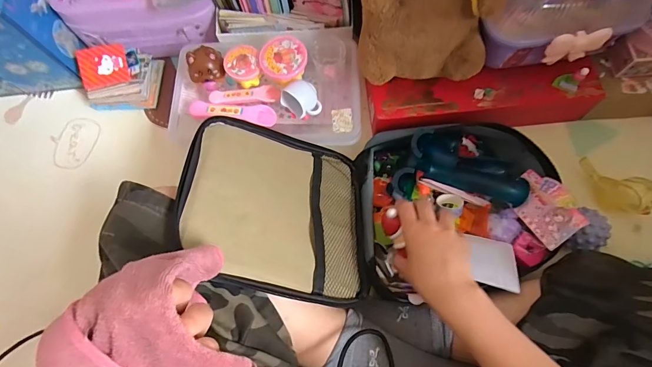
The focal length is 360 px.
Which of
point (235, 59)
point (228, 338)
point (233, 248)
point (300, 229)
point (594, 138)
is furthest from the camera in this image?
point (594, 138)

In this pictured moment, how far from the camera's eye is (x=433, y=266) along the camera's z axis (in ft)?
1.200

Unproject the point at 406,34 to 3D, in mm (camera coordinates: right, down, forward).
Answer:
(99, -183, 444)

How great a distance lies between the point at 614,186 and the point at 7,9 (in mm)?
863

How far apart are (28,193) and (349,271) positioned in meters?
0.541

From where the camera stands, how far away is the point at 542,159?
0.487 metres

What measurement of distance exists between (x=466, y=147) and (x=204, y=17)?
0.461 m

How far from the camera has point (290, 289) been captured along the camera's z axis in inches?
14.99

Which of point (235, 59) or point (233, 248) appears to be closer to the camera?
point (233, 248)

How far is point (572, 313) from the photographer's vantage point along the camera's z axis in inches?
14.44

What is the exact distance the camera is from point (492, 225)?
0.487m

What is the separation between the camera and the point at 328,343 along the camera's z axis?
1.296ft

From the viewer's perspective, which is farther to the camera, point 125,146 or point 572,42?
point 125,146

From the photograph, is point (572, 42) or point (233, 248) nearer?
point (233, 248)

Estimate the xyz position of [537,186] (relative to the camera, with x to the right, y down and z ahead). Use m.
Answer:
(0.282, 0.004, 0.482)

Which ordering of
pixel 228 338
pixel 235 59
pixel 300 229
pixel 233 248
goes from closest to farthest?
pixel 228 338 → pixel 233 248 → pixel 300 229 → pixel 235 59

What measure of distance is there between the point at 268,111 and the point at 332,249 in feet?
0.740

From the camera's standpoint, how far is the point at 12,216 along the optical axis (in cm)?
58.4

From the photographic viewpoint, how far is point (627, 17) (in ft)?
1.471

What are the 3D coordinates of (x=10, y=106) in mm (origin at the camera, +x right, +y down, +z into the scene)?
(-552, -134, 633)

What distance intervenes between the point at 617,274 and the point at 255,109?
1.574 ft

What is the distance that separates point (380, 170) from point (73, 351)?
419mm

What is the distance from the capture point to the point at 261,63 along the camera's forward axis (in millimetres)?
503
